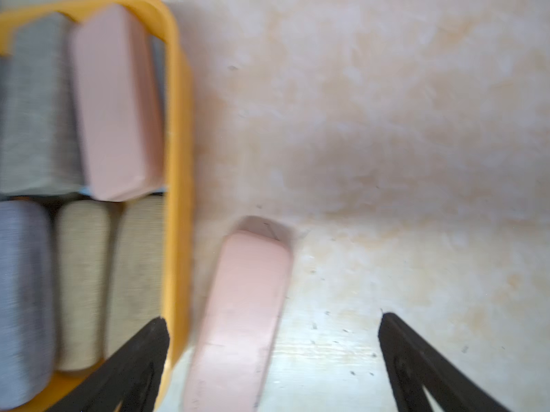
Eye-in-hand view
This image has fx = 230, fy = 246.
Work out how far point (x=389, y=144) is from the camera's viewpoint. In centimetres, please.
24.8
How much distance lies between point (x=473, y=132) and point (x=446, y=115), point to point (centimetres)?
3.1
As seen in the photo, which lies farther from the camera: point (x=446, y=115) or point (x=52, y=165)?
point (x=446, y=115)
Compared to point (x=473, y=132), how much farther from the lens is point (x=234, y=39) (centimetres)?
4.4
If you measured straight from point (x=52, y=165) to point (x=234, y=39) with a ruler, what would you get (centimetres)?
23.1
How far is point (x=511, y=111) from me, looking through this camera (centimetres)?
23.7
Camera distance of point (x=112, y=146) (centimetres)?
20.8
